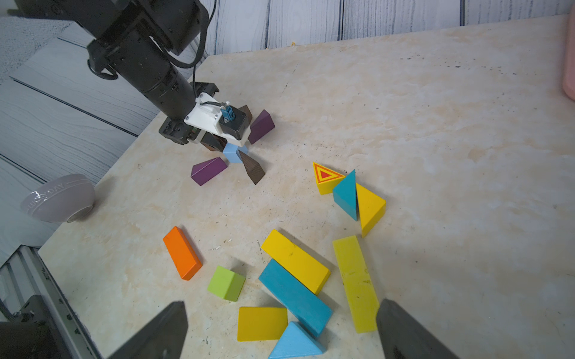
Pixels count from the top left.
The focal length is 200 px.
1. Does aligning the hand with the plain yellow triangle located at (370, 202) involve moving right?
yep
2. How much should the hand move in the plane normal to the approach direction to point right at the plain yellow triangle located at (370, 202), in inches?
Shift 3.9in to the right and 1.1in down.
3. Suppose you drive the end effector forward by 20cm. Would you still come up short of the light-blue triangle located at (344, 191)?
nope
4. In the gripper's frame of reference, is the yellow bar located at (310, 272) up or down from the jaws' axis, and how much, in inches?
The up/down move of the end effector in its own frame that lines it up with the yellow bar located at (310, 272) is 3.6in down.
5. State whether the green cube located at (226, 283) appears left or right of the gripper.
That's left.
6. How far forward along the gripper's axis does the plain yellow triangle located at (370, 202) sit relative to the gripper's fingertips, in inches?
Around 5.5in to go.
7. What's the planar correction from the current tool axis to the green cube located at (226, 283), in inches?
The in-plane displacement from the gripper axis to the green cube located at (226, 283) amounts to 2.7in to the left and 4.4in down.
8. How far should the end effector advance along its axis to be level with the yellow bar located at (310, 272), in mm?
The yellow bar located at (310, 272): 105mm.
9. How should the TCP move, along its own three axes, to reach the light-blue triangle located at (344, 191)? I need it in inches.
It's 2.9in to the right, 0.9in down and 6.3in forward in the gripper's frame.
